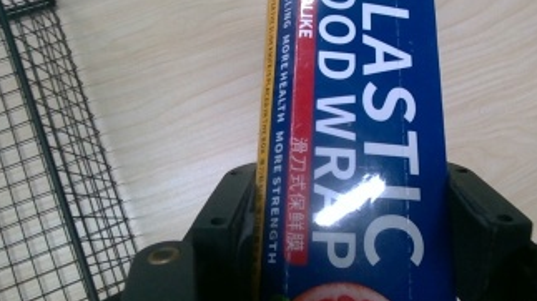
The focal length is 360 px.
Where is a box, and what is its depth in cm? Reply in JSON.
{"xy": [356, 295], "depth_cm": 7.9}
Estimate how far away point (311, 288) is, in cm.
7.8
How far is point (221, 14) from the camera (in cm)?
27.8
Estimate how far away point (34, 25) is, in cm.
26.4
